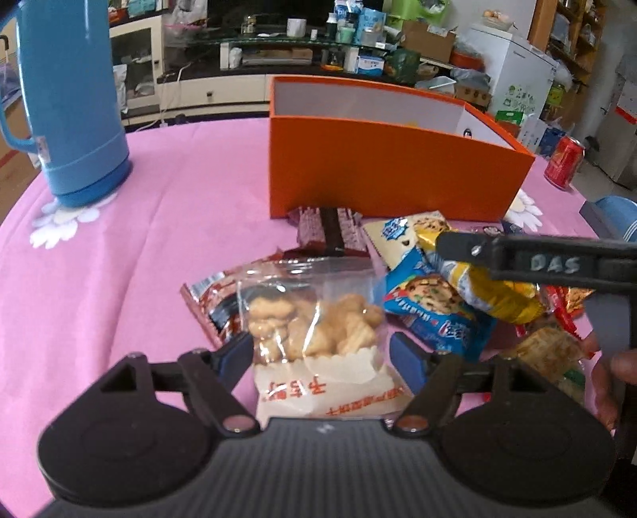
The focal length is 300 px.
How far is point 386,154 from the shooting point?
0.246 m

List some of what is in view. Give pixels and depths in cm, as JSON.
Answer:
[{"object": "pink tablecloth", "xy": [120, 246], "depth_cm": 23.6}]

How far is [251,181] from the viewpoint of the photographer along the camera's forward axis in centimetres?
32.7

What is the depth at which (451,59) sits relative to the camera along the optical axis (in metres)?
1.405

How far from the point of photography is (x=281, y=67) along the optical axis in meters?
1.268

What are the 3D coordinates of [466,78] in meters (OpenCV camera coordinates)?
(0.821, -1.107, 1.361)

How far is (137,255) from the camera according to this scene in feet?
0.765

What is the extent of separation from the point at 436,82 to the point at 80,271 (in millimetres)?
1851

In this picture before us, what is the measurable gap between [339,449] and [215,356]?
0.067m

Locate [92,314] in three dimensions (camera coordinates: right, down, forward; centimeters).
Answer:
(-19.4, 4.0, 18.5)

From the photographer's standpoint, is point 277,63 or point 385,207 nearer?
point 385,207

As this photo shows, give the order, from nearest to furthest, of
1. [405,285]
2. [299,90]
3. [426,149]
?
1. [405,285]
2. [426,149]
3. [299,90]

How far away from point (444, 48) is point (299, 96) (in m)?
1.638

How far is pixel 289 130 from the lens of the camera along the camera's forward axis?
21.9 cm

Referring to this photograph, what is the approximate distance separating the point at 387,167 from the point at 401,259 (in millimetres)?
84

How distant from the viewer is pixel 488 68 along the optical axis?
1413mm

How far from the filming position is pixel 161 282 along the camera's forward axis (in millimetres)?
218

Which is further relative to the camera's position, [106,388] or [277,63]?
[277,63]
